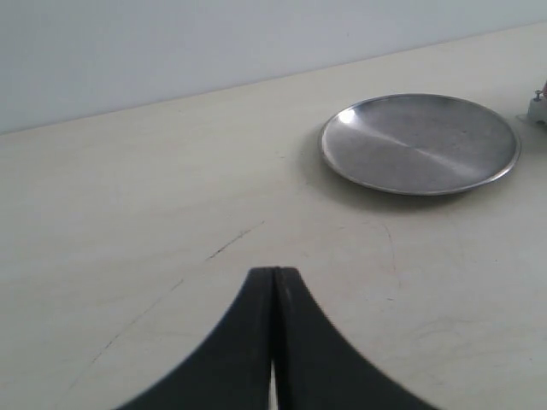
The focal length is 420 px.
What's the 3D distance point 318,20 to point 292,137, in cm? 22.5 cm.
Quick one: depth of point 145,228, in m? 0.414 m.
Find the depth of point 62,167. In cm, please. 53.3 cm.
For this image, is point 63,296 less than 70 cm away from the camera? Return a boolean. True
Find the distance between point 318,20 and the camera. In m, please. 0.632 m.
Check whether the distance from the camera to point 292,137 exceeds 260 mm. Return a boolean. True
